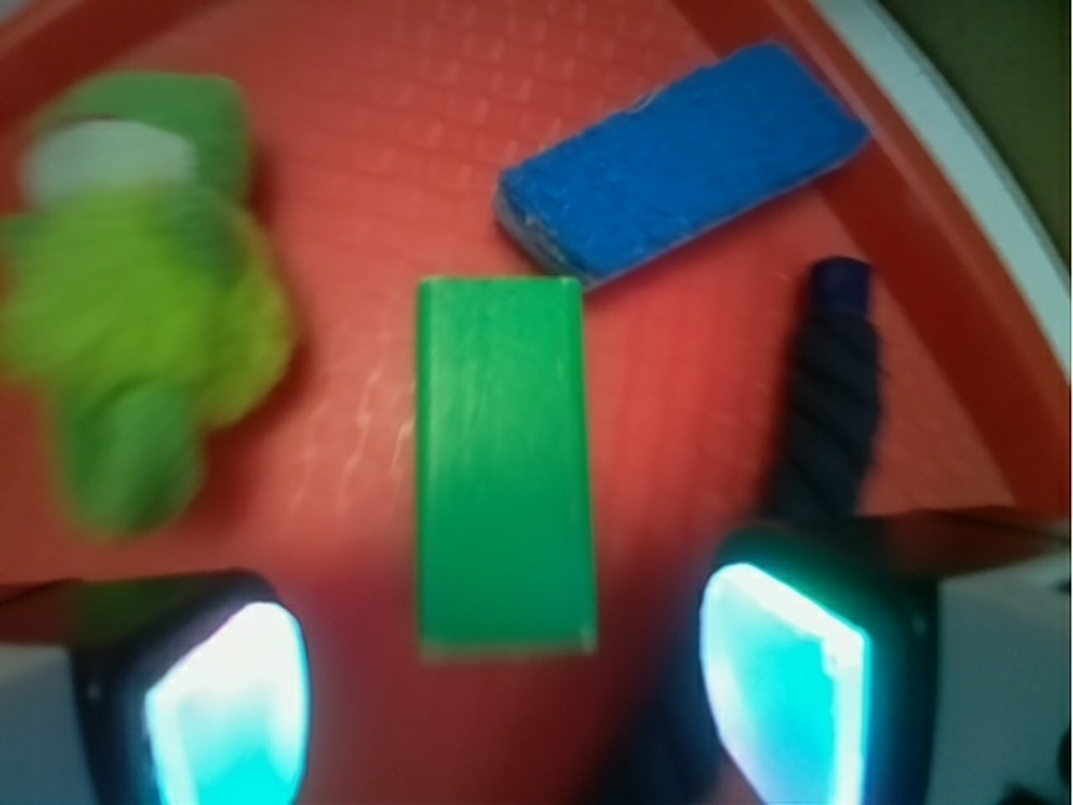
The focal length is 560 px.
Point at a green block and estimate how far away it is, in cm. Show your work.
Location: (503, 463)
Opposite edges: (507, 277), (507, 656)
Size in pixels = 656 - 277 = 379 px
Real size: about 6.2 cm
Distance from the camera = focal length * real size / size in pixels = 560 * 6.2 / 379 = 9.2 cm
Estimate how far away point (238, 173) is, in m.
0.089
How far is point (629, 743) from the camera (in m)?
0.091
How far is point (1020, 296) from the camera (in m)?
0.106
